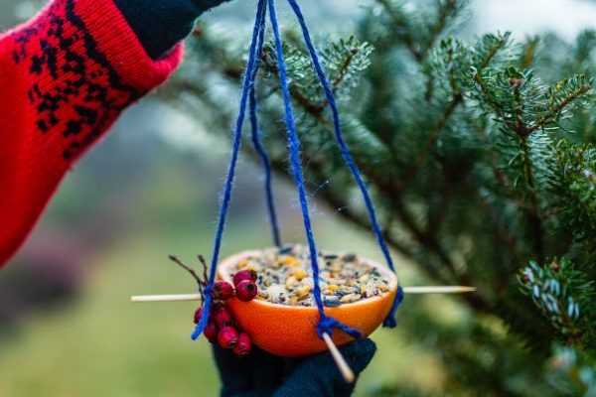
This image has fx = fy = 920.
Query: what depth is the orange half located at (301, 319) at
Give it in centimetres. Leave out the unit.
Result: 44.3
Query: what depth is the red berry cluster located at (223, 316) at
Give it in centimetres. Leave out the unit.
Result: 46.3
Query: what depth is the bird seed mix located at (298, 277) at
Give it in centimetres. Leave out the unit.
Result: 48.2
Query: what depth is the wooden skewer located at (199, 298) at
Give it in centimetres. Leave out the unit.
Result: 48.0
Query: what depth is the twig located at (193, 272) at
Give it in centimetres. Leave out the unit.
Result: 46.2
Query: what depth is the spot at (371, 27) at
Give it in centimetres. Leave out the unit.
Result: 58.0
